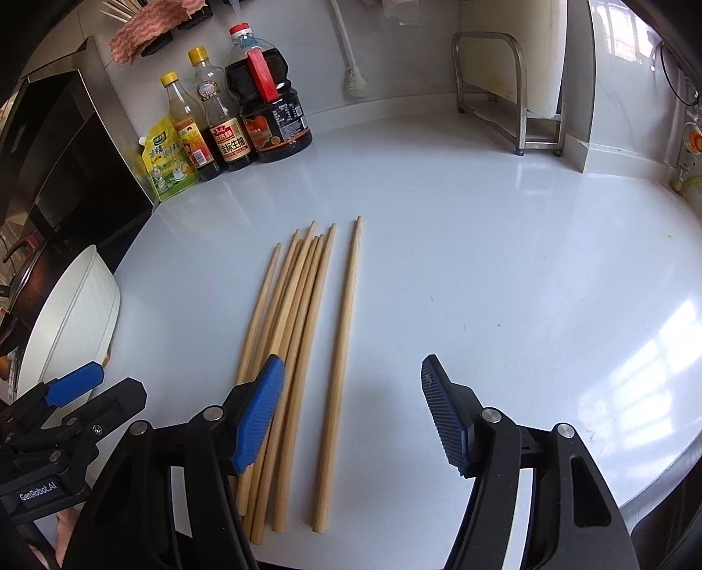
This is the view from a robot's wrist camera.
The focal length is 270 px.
**Is the point at [155, 360] in front of the point at [426, 126], as seen from the camera?**
yes

**Please determine whether the point at [477, 362] is closer to the camera than the point at [405, 527].**
no

**How far off is the point at [338, 478] from whoever took this picture?**
The camera is 12.0 centimeters from the point at [338, 478].

**Looking at this photo, what's the depth of the point at [173, 184]?**
I'd say 45.2 centimeters.

**Estimate the distance that separates the point at [344, 337] and the point at [338, 478].**
8.6 centimeters or so.

**What depth would a depth sensor at the camera report for the point at [344, 337]?**
The depth is 16.9 centimeters.

